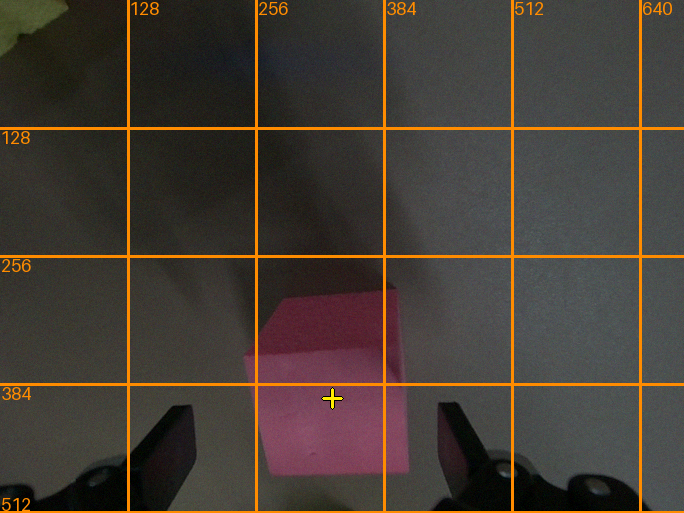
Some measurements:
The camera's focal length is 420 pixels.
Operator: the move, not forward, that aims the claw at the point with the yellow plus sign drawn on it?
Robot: 0.6 cm to the right and 0.7 cm up.
